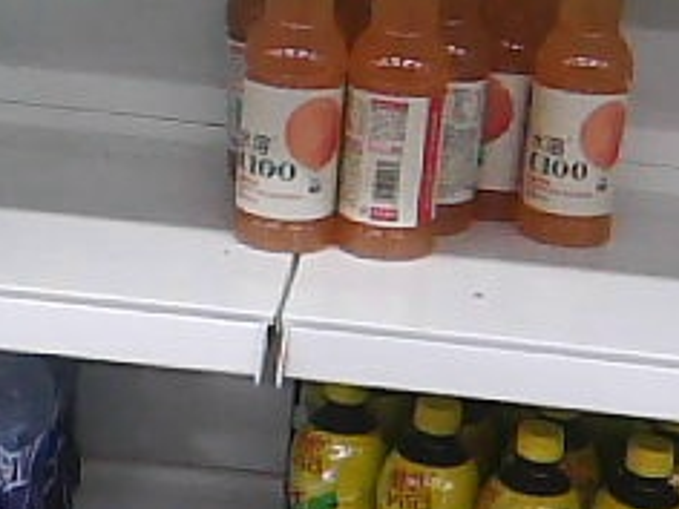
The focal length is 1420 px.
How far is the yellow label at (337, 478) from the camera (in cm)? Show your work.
Actual span ≈ 5.7 cm
Opposite edges: (292, 474), (375, 482)
Span in the image = √((375 - 292)² + (482 - 474)²) = 83 px
Distance from the camera = focal length × actual span / span in the image = 1420 × 5.7 / 83 = 97.5 cm
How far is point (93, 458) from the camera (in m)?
1.222
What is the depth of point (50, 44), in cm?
109.3
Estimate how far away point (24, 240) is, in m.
0.863
